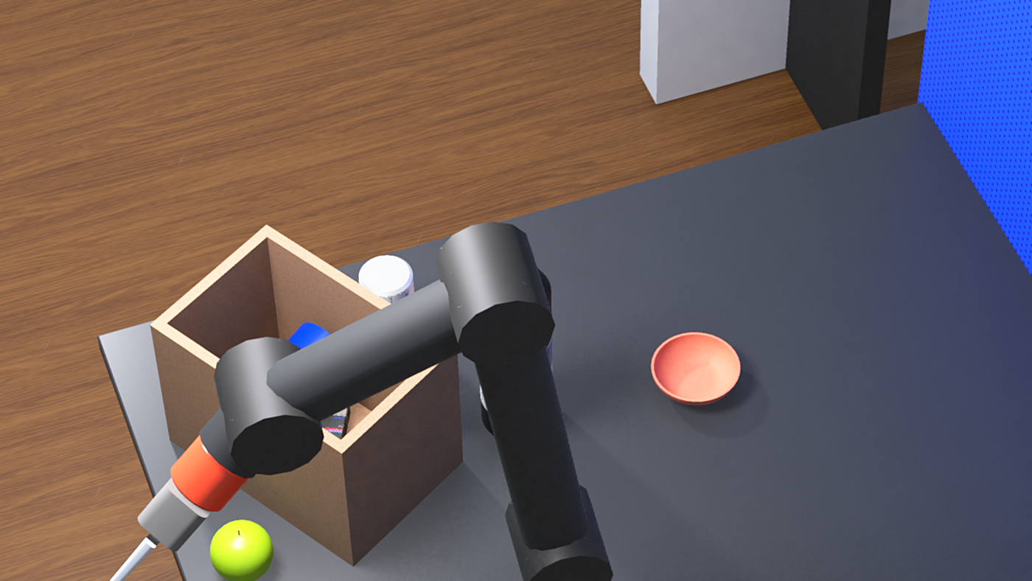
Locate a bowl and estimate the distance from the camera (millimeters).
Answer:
(695,368), 3793 millimeters

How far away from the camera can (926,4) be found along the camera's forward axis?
544.7cm

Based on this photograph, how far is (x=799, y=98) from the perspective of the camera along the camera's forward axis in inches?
212.41

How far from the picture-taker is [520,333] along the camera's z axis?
303.5 cm

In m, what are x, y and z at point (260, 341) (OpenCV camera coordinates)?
(-0.267, 0.053, 3.208)

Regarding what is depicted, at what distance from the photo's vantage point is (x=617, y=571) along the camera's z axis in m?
3.60

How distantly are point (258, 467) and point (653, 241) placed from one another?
0.90m

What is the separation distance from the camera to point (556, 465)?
324.8cm

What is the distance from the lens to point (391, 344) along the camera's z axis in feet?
10.13

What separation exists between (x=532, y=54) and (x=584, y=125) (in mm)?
199

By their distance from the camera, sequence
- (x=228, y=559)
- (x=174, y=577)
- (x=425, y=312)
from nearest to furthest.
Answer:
(x=425, y=312)
(x=228, y=559)
(x=174, y=577)

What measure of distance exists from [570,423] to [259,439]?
670 millimetres

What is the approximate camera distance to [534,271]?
3.05 meters

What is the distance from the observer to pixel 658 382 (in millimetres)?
3745

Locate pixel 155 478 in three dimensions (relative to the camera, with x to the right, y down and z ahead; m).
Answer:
(-0.436, 0.227, 3.703)

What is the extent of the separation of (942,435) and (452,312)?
35.89 inches

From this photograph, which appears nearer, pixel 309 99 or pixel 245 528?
pixel 245 528

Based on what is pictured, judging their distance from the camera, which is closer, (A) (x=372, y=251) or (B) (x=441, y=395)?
(B) (x=441, y=395)
